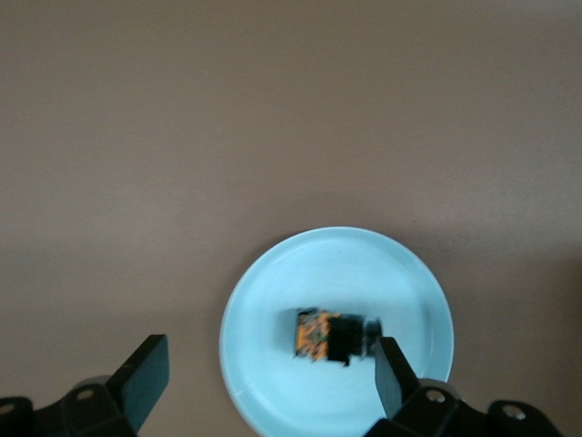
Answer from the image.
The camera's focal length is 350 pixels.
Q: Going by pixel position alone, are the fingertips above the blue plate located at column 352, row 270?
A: No.
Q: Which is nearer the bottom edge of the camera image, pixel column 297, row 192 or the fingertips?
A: The fingertips are nearer the bottom of the camera image than pixel column 297, row 192.
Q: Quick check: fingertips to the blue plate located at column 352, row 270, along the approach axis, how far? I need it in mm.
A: That'd be 134 millimetres.
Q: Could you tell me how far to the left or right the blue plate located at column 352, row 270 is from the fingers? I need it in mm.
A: My estimate is 59 millimetres right.
